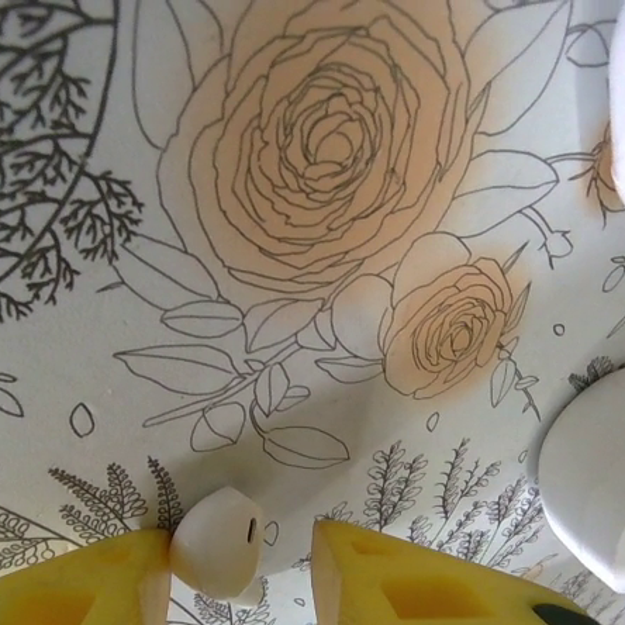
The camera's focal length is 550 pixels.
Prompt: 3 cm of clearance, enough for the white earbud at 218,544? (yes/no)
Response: yes

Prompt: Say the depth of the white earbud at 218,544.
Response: 8.4 cm

